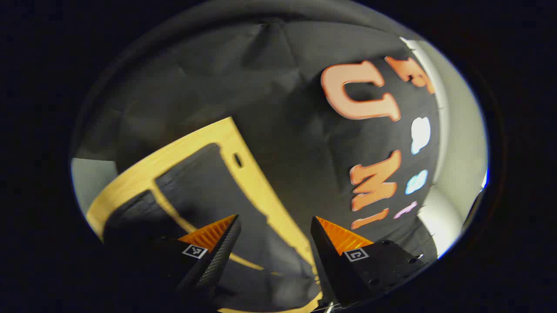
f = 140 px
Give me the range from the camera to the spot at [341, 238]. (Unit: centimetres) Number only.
9.0
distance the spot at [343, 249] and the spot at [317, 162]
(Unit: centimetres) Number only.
43.3
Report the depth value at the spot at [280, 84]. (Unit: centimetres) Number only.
38.5
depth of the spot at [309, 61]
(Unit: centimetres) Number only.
32.9
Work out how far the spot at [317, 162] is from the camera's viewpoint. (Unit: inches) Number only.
19.3
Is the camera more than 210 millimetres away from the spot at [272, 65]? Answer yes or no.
yes
